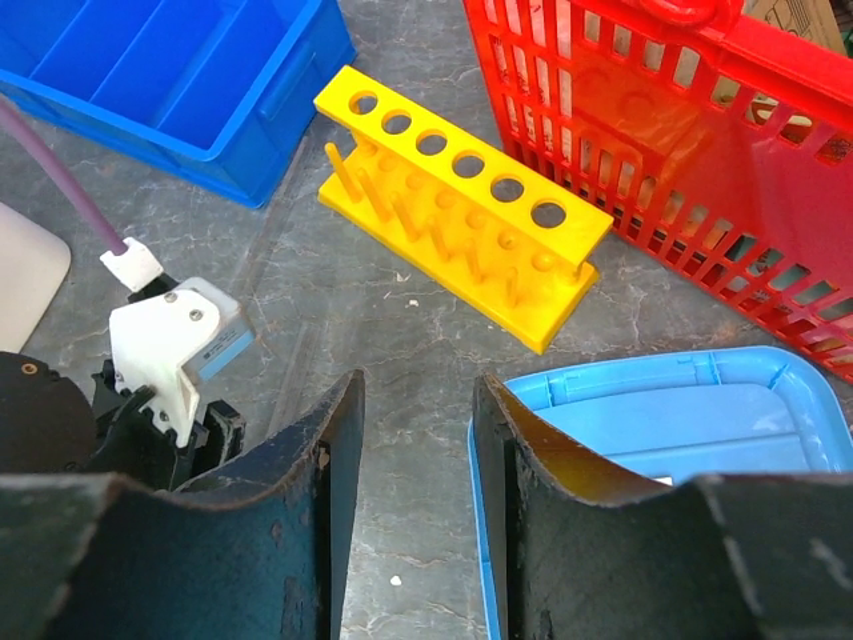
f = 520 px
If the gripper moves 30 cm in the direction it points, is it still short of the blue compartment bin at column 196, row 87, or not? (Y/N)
Y

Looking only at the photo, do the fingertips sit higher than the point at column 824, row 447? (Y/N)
Y

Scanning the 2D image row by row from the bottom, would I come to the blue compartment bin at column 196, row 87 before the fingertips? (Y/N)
N

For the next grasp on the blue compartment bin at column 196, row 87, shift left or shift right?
left

